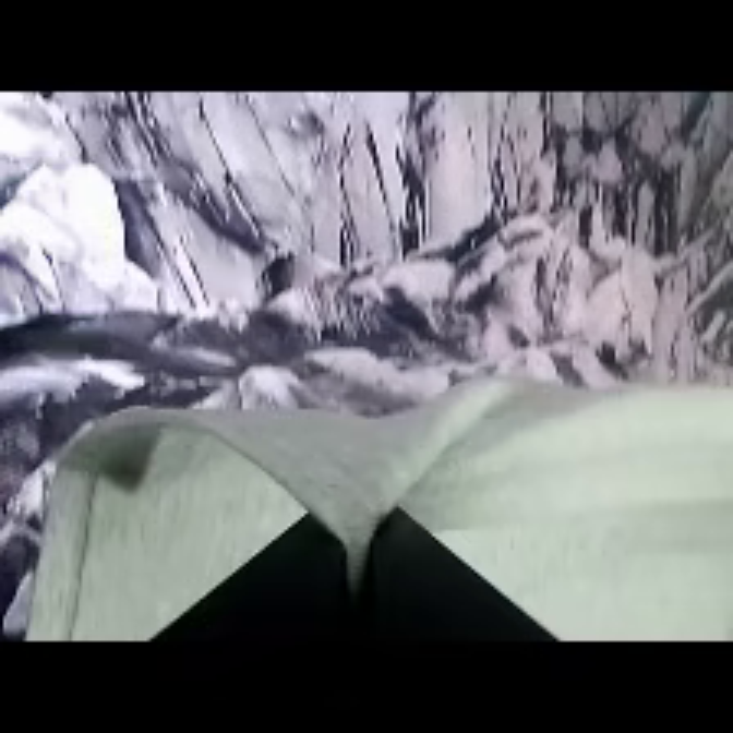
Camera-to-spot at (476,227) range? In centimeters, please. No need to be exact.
Estimated at 36 centimeters.
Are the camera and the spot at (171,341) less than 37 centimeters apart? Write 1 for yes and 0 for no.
1
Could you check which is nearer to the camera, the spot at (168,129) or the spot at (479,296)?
Going with the spot at (168,129).
